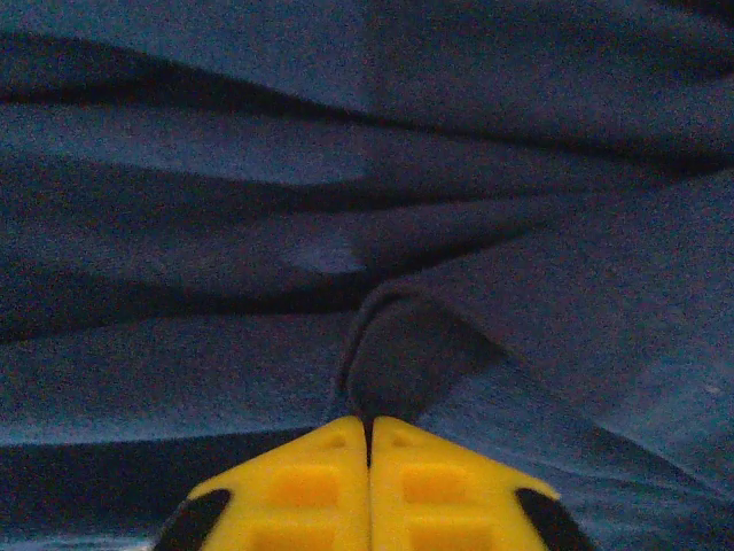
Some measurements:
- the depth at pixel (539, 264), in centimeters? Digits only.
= 10.1
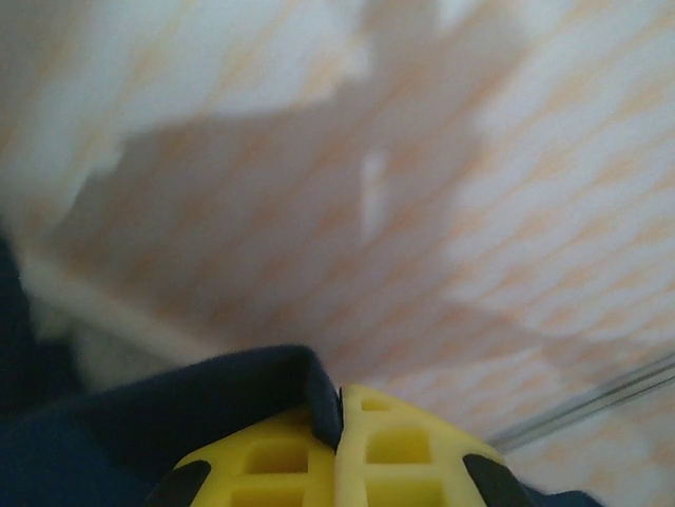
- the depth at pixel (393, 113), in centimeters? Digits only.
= 48.2
